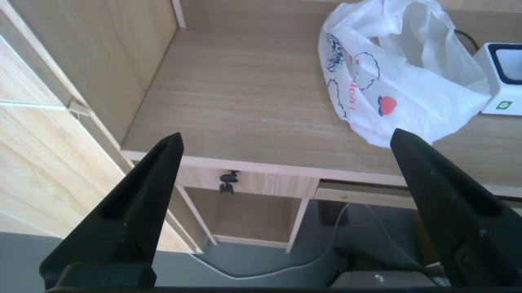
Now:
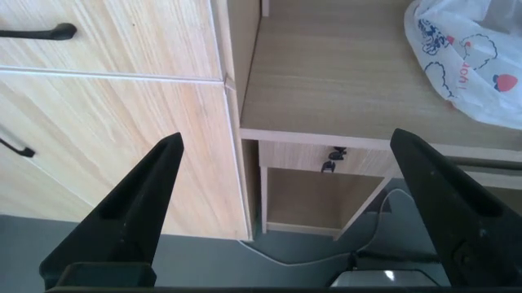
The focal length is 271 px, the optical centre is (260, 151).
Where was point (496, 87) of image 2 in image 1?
[379, 109]
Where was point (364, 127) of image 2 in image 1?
[251, 149]
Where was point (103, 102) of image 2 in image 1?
out of view
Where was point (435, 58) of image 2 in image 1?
[333, 75]
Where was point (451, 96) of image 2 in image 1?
[345, 116]
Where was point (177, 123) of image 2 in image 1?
[48, 145]
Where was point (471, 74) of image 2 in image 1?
[357, 94]
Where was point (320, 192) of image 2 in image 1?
[272, 204]
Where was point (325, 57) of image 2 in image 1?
[233, 72]
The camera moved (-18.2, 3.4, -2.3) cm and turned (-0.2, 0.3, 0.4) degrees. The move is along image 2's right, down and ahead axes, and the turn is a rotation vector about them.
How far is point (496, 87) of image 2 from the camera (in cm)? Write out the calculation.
Same point in image 1: (379, 109)
Lens distortion: small
Corrected for the turn = (379, 109) rotated by (0.2, -0.3, -0.4) degrees = (377, 107)
Parallax in x = 377 - 496 = -119 px
Pixels from centre = 377 - 260 = 117 px
Depth = (focal length · move right - pixels from centre · move ahead) / parallax = (271 · (-18.2) - 117 · (-2.3)) / (-119) = (-4932.2 - (-269.1)) / (-119) = -4663.1 / (-119) = 39.2 cm
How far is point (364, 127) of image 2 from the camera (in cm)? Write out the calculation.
Same point in image 1: (251, 149)
Lens distortion: small
Corrected for the turn = (251, 149) rotated by (0.2, -0.3, -0.4) degrees = (250, 148)
Parallax in x = 250 - 364 = -114 px
Pixels from centre = 250 - 260 = -10 px
Depth = (focal length · move right - pixels from centre · move ahead) / parallax = (271 · (-18.2) - (-10) · (-2.3)) / (-114) = (-4932.2 - 23) / (-114) = -4955.2 / (-114) = 43.5 cm
